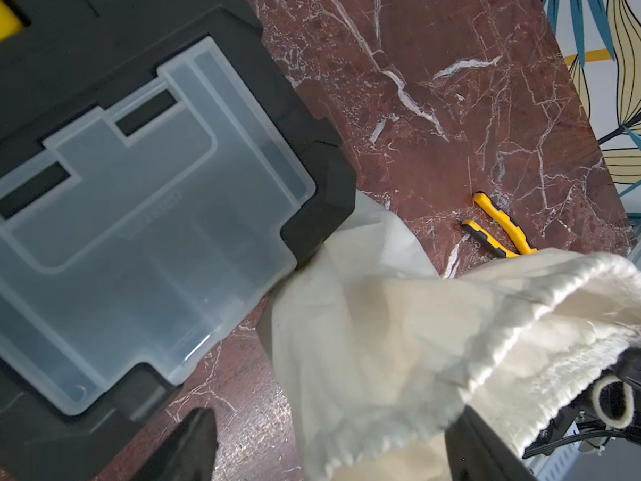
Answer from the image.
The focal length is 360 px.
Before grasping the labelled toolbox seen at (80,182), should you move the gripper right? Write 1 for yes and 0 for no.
0

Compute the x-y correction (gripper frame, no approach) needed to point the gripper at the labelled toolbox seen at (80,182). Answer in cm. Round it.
left: 9 cm, then up: 4 cm

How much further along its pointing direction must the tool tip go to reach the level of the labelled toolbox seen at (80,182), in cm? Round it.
around 6 cm

